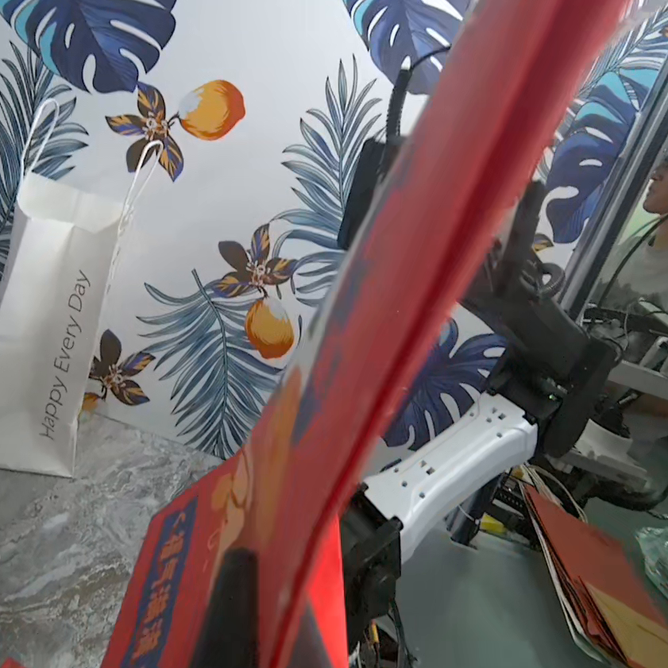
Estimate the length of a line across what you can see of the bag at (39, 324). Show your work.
Physical span ≈ 33.2 cm
Edge pixels: (6, 468), (72, 187)
Apparent span = sqrt((72 - 6)^2 + (468 - 187)^2) = 289 px
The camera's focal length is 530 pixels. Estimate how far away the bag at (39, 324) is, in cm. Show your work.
Depth = focal length * physical span / apparent span = 530 * 33.2 / 289 = 60.9 cm
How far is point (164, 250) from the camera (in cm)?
77.0
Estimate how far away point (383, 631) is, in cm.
50.8
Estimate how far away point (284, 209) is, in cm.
74.6
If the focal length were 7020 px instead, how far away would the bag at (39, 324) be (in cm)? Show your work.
Depth = focal length * physical span / apparent span = 7020 * 33.2 / 289 = 806.4 cm
